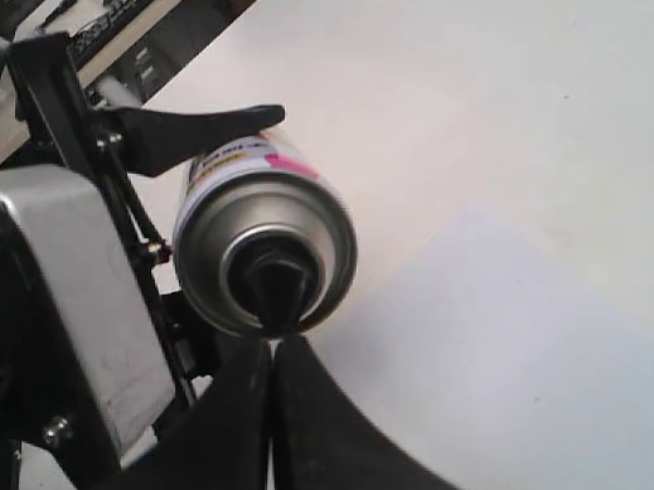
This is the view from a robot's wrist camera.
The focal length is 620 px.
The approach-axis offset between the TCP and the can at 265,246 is 0.058 meters.
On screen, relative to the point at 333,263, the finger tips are lower.
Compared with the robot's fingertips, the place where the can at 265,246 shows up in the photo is higher.
